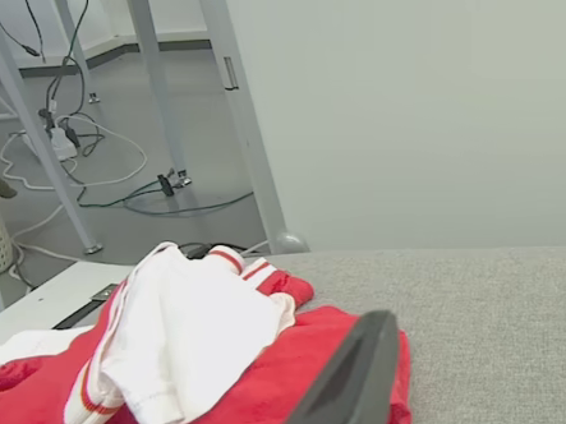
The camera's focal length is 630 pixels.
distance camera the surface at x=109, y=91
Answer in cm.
283.6 centimetres
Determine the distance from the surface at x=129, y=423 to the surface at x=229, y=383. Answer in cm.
4.5 centimetres
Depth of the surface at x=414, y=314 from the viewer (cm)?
38.2 centimetres
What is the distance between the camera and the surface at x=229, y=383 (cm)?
31.7 centimetres
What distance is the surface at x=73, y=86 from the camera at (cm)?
271.9 centimetres
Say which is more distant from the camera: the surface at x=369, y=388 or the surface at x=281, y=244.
the surface at x=281, y=244
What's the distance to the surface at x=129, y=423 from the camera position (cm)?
30.1 centimetres
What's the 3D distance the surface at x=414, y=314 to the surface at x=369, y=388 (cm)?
30.2 centimetres
